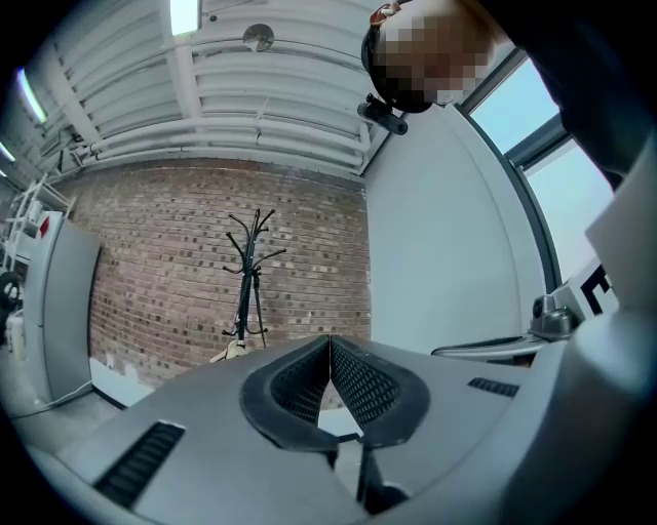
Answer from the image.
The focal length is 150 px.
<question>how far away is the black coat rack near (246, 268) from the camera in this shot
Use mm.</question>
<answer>about 764 millimeters</answer>
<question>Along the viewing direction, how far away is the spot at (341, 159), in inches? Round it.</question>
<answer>about 50 inches</answer>
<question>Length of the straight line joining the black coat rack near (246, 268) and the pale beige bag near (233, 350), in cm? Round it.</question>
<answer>about 43 centimeters</answer>
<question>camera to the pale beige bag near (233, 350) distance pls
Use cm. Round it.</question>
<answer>about 64 centimeters</answer>
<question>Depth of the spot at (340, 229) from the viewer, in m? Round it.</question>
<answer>about 1.38 meters</answer>
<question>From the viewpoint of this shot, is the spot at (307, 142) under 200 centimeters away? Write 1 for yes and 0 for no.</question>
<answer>1</answer>
